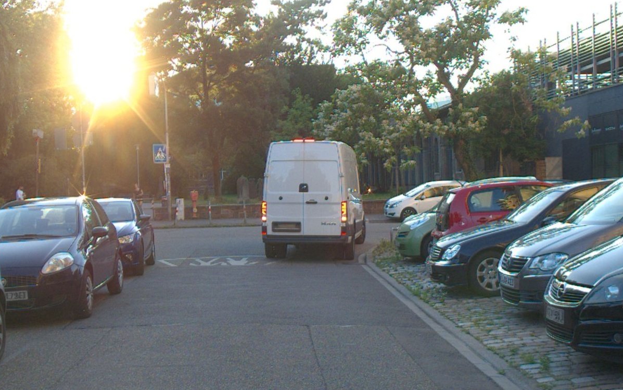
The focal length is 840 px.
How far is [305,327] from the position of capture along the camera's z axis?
9804 mm

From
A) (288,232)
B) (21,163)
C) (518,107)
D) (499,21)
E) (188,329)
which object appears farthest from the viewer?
(518,107)

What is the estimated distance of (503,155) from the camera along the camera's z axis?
4912 cm

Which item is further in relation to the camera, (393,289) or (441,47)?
(441,47)

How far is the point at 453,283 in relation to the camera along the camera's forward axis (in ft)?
39.5

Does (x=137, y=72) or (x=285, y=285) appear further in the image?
(x=137, y=72)

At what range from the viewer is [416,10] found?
34.9 m

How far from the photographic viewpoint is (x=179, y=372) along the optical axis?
7230 millimetres

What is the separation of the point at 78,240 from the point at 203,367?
3.99m

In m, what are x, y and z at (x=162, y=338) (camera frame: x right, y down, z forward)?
(-1.61, 1.47, 9.03)

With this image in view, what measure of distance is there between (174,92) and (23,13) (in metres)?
13.4

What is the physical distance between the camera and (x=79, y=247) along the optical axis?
34.6 ft

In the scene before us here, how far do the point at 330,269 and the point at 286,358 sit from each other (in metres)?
9.03

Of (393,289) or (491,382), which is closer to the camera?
(491,382)

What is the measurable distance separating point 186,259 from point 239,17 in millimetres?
37818

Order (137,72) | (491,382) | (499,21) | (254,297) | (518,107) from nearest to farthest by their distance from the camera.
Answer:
(491,382) → (254,297) → (499,21) → (518,107) → (137,72)

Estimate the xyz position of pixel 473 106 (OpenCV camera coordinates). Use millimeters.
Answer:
(7598, -3932, 39423)

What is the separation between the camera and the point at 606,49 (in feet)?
156

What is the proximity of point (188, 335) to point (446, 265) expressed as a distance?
4397 millimetres

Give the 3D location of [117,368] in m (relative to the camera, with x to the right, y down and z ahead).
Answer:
(-1.71, 1.46, 7.41)

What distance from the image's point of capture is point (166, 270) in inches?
658

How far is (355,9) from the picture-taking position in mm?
36744

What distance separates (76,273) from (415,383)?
4801mm
